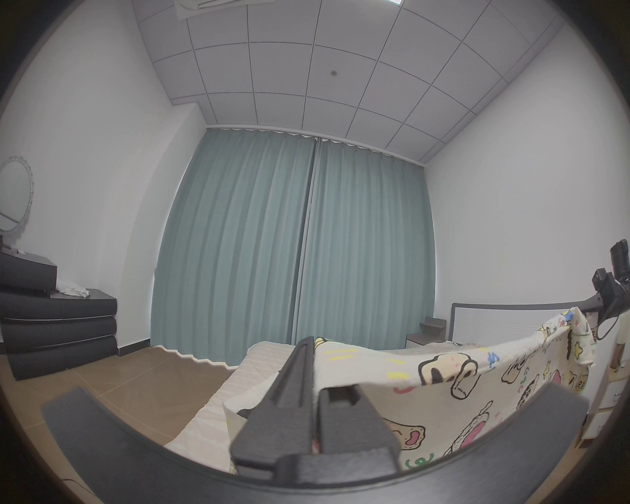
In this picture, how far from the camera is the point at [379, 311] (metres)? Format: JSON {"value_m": 1.73}
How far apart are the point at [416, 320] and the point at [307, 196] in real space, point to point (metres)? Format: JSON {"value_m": 1.97}
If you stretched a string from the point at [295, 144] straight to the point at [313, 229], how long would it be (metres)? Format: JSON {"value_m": 1.22}
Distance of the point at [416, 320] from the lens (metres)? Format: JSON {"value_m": 1.78}
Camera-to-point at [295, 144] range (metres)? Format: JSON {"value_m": 2.00}
